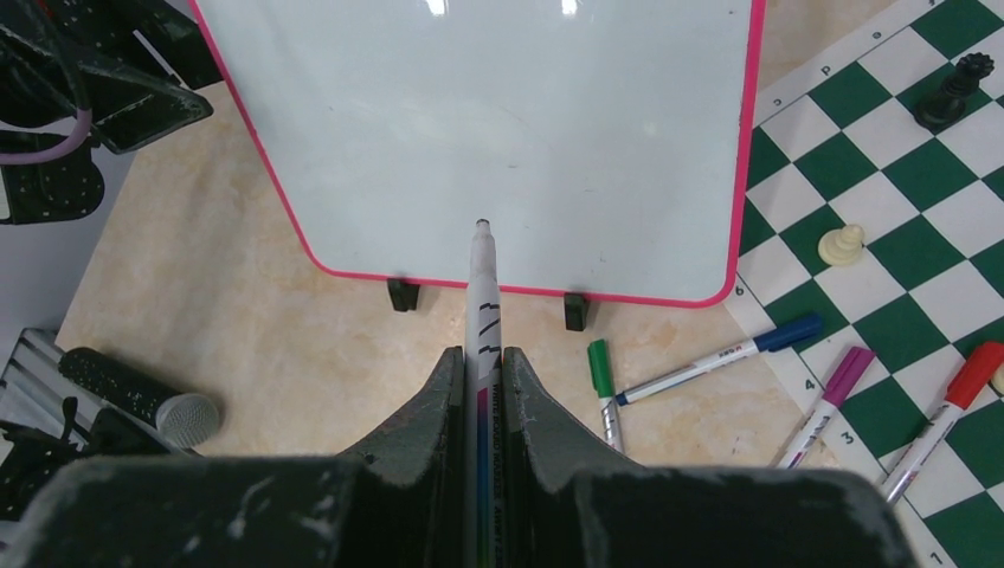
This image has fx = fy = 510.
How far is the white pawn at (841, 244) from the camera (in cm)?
30.6
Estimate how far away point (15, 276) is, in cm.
63.2
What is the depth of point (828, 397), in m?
0.316
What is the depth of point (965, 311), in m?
0.305
